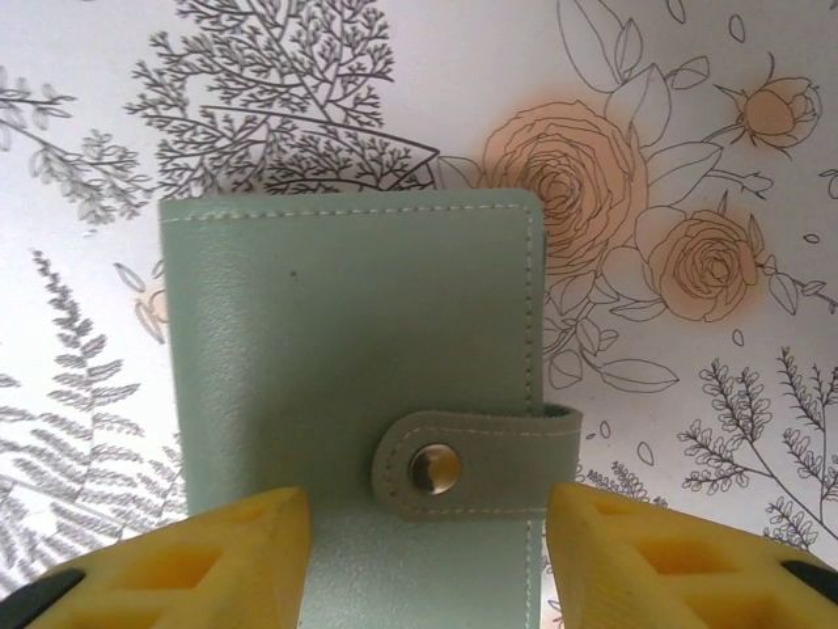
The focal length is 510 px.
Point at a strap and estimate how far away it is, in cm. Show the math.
Location: (502, 465)
Opposite edges: (373, 465), (576, 462)
Apparent size = √((576 − 373)² + (465 − 462)²) = 203 px
Actual size ≈ 4.1 cm
Depth = focal length × actual size / apparent size = 510 × 4.1 / 203 = 10.3 cm
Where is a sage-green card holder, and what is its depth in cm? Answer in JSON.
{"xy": [356, 333], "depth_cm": 9.4}
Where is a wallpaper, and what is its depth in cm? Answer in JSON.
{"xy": [671, 131], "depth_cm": 11.7}
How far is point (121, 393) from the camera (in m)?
0.113
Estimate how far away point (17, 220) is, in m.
0.105
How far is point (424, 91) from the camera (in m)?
0.110
